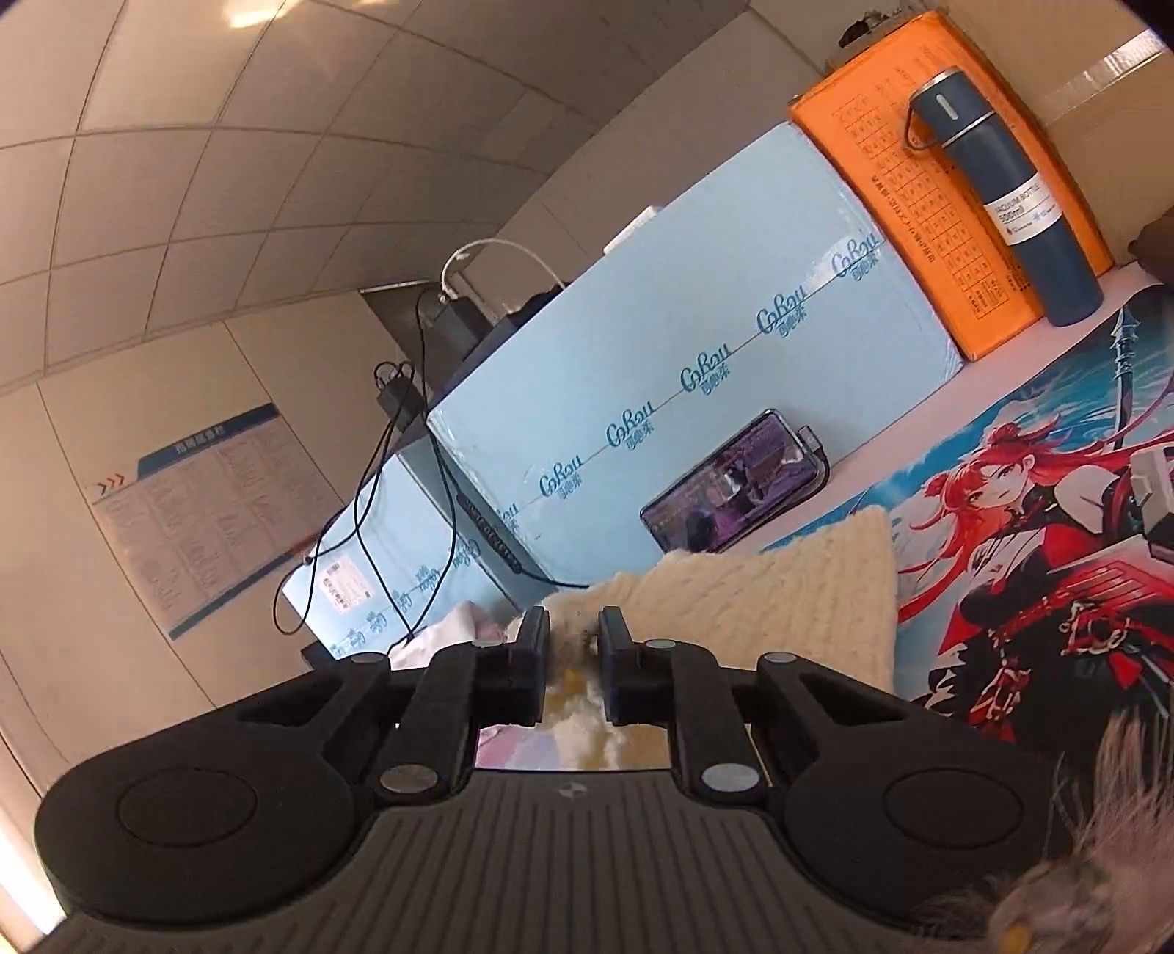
Input: To bring the blue vacuum bottle to the pale blue box at (760,293), is the motion to the right or to the left in the image?
Output: Left
Input: In the image, does the phone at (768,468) appear up or down from the blue vacuum bottle?
Output: Down
Input: Given that the blue vacuum bottle won't move, must the phone go left or right to reach it?
Output: Right
Input: Which direction in the image, down or up, should the pale blue box at (760,293) be moved toward the blue vacuum bottle?
Output: Up
Input: Is the 6 centimeters finger gap wide enough to fit the phone? Reply YES or NO.
Output: NO
